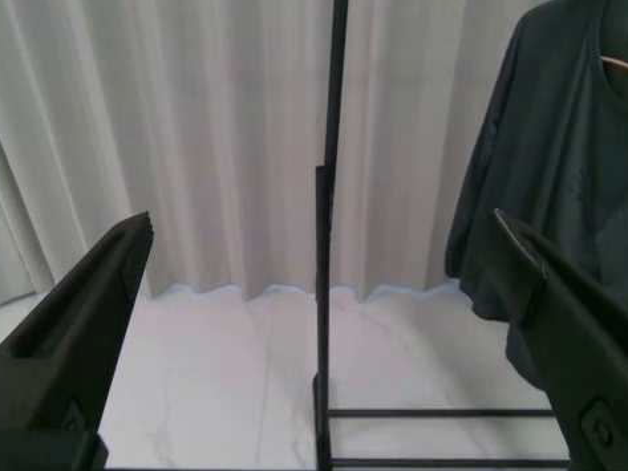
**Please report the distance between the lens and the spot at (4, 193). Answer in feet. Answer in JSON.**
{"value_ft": 4.5}

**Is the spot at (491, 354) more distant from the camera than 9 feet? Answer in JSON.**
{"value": false}

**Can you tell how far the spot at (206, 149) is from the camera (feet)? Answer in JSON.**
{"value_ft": 4.6}

